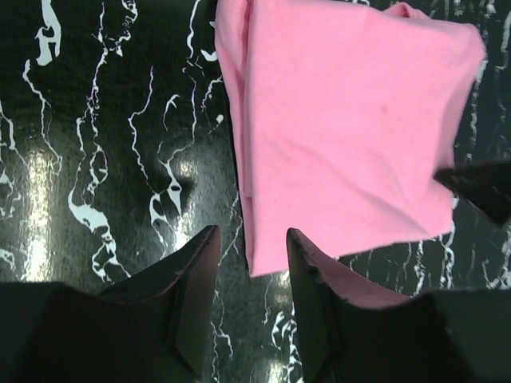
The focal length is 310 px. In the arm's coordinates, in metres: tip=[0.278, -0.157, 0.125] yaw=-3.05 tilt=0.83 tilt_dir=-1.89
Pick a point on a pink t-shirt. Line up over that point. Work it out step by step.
Pink t-shirt: at (351, 128)
Going straight down, the gripper lands at: (197, 202)
Offset right in the picture ≈ 0.130 m
Offset up in the picture ≈ 0.063 m
Picture right, in the arm's axes = (cos(yaw), sin(yaw)) = (cos(-3.05), sin(-3.05)) = (-0.996, -0.091)
Picture up, in the arm's axes = (-sin(yaw), cos(yaw)) = (0.091, -0.996)
Move = offset right · picture right + offset up · picture up = 0.130 · (-0.996, -0.091) + 0.063 · (0.091, -0.996) = (-0.124, -0.075) m
Target = tip + move = (0.278, -0.157) + (-0.124, -0.075) = (0.154, -0.232) m
Distance to move = √((-0.124)² + (-0.075)²) = 0.145 m
Lined up already (within 0.02 m)? 0.145 ≥ 0.02, so no
